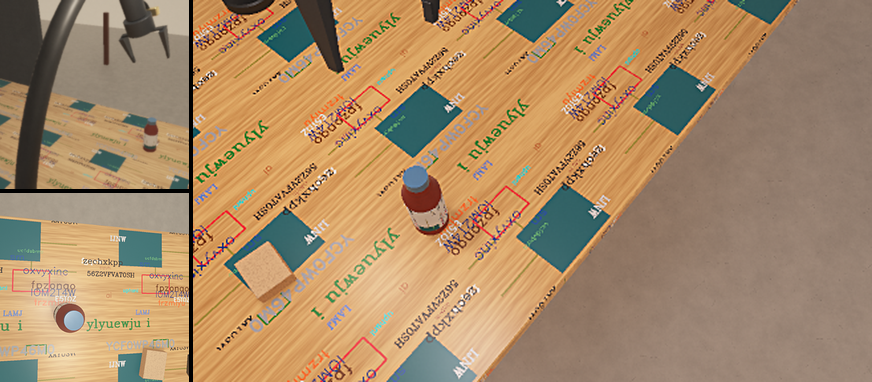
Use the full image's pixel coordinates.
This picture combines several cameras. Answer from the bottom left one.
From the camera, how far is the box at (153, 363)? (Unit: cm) Roughly 47 centimetres
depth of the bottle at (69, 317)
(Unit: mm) Roughly 335 millimetres
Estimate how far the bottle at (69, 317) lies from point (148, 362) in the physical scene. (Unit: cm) Roughly 24 centimetres
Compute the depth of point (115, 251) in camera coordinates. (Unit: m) Roughly 0.49 metres
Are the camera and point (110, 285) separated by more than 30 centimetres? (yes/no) Yes
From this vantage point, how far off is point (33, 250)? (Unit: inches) Roughly 18 inches
